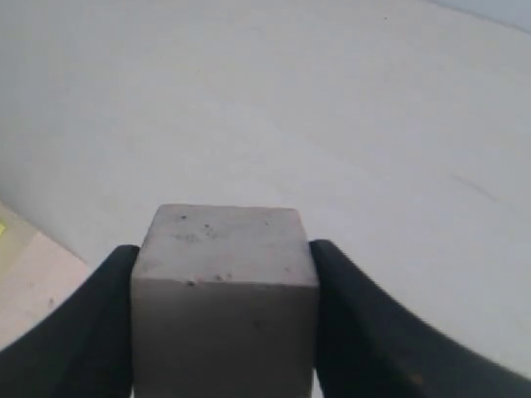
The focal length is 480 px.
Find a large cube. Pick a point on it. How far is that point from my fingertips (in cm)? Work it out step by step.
Where the fingertips would meet: at (223, 280), depth ≈ 12.0 cm
Large cube: at (226, 285), depth ≈ 9.3 cm
Ahead = object depth - fingertip depth = 9.3 - 12.0 = -2.7 cm
Right of the fingertips ≈ 0.0 cm
Down from the fingertips ≈ -0.7 cm
Distance = sqrt(ahead^2 + right^2 + down^2) = sqrt((-2.7)^2 + 0.0^2 + (-0.7)^2) = 2.8 cm
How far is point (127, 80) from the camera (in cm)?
41.3
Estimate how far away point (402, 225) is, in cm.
31.6
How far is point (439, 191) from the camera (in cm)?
32.3
